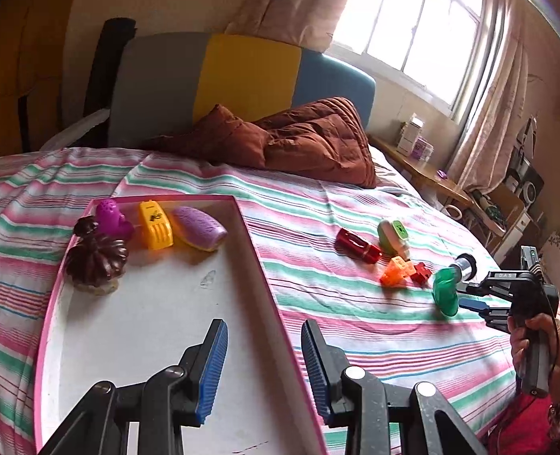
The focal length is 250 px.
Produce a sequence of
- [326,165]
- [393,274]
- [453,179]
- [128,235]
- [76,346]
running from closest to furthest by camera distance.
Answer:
[76,346]
[128,235]
[393,274]
[326,165]
[453,179]

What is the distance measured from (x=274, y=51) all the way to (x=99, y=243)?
3.199 ft

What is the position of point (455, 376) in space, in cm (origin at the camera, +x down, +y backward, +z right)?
(17.2, -20.4, 22.4)

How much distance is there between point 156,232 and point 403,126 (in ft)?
5.131

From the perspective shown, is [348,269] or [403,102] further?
[403,102]

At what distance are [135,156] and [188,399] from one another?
46.6 centimetres

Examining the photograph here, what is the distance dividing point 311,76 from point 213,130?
0.699 meters

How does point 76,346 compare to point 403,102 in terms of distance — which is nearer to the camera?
point 76,346

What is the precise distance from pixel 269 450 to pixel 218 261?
0.185 metres

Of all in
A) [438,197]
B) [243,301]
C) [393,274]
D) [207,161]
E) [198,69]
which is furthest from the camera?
[438,197]

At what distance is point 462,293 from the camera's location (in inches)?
11.62

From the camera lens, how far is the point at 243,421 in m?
0.130

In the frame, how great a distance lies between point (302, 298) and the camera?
24.5 centimetres

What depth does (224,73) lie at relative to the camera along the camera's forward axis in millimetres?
811

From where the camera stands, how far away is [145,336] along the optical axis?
161 mm

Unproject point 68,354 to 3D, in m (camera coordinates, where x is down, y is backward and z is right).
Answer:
(0.094, -0.120, -0.168)

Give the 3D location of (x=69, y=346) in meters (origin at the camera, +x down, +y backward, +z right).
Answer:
(0.090, -0.125, -0.170)

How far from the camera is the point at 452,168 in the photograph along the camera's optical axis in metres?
1.418

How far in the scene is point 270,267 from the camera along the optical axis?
0.879 ft

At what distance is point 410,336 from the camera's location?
244 mm

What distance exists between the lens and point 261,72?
83.4 centimetres

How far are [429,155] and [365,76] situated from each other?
77.0cm

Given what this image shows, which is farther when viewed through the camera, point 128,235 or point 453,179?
point 453,179
